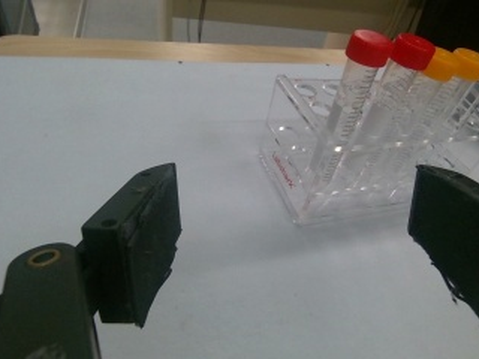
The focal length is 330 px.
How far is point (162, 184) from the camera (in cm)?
8.3
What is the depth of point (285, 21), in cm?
157.3
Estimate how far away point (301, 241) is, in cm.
22.1
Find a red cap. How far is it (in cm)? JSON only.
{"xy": [368, 48], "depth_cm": 15.3}
